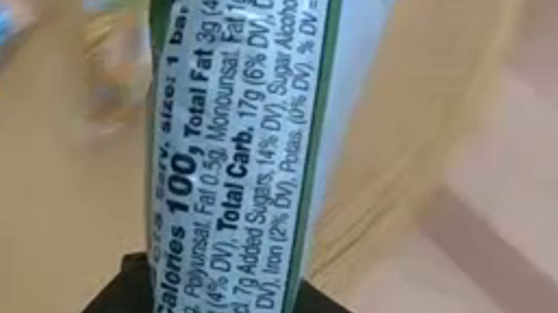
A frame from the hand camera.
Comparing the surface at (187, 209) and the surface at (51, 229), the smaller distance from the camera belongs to the surface at (187, 209).
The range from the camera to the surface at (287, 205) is 7.9 cm.
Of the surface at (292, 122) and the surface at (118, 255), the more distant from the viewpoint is the surface at (118, 255).
